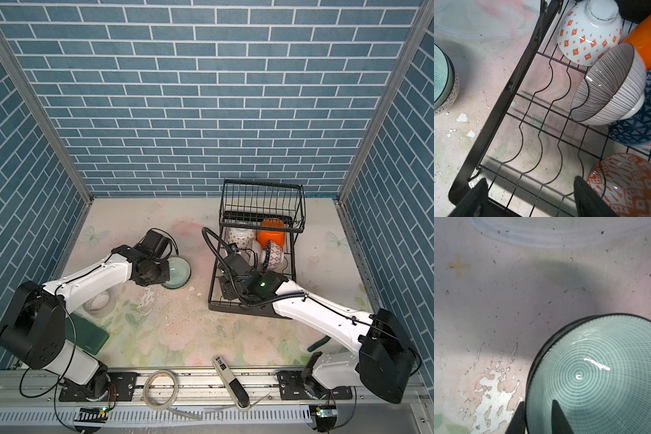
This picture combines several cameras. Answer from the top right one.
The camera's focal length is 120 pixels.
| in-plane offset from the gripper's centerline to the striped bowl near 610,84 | Right 13.4 cm, up 3.7 cm. |
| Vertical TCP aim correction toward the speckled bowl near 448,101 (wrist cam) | Up. |
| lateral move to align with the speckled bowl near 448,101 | Left 12.6 cm. |
